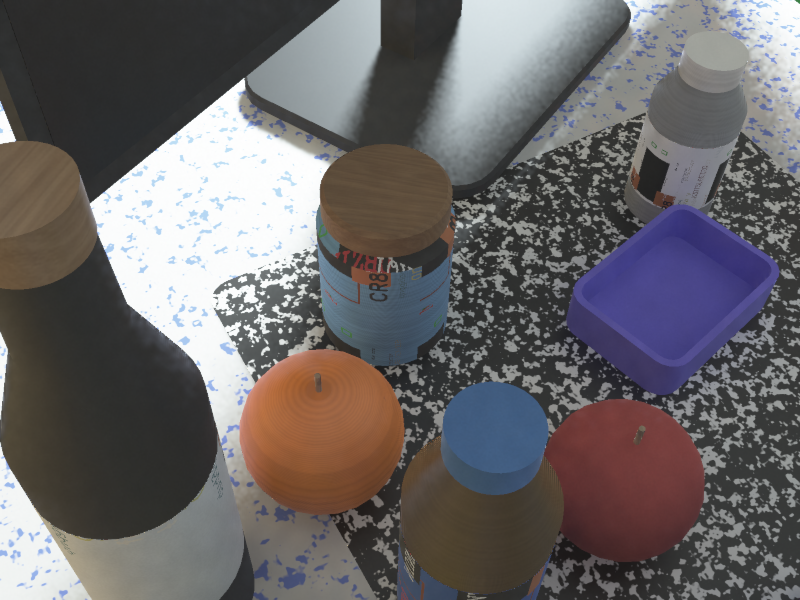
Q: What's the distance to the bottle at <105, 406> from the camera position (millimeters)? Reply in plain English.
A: Close to 250 millimetres.
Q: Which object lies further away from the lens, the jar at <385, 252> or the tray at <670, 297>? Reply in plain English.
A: The tray lies farther out.
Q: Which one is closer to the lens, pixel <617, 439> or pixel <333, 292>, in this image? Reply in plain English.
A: Looks like pixel <617, 439>.
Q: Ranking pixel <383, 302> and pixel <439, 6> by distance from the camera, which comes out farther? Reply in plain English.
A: pixel <439, 6>
